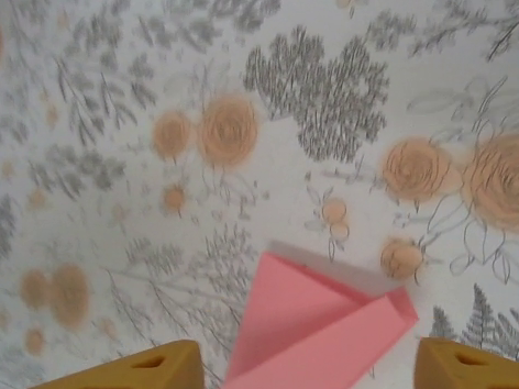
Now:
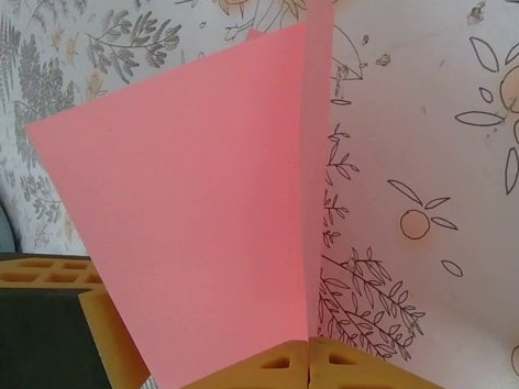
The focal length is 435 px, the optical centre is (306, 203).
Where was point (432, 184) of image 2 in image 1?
[297, 258]
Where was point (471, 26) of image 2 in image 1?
[306, 182]
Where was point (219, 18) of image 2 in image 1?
[157, 162]
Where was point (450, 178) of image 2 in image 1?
[305, 255]
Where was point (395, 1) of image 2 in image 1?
[269, 166]
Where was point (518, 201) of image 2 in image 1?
[335, 263]
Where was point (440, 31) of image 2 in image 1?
[292, 183]
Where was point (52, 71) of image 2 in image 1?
out of view
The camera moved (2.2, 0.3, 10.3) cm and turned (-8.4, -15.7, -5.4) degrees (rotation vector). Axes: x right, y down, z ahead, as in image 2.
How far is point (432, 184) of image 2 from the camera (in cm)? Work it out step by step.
Same point in image 1: (297, 258)
Lens distortion: small
Corrected for the turn = (297, 258) rotated by (8.4, 15.7, 5.4) degrees = (416, 199)
Disparity in x = 416 - 432 = -16 px
Pixels from centre = 416 - 306 = 110 px
Depth = (focal length * move right - pixels from centre * move ahead) / disparity = (435 * 2.2 - 110 * 10.3) / (-16) = (957 - 1133) / (-16) = -176 / (-16) = 11.0 cm
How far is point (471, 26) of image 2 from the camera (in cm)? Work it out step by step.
Same point in image 1: (306, 182)
Lens distortion: small
Corrected for the turn = (306, 182) rotated by (8.4, 15.7, 5.4) degrees = (435, 121)
Disparity in y = 121 - 26 = 95 px
Pixels from centre = 121 - 203 = -82 px
Depth = (focal length * move down - pixels from centre * move ahead) / disparity = (435 * 0.3 - (-82) * 10.3) / 95 = (130.5 - (-844.6)) / 95 = 975.1 / 95 = 10.3 cm
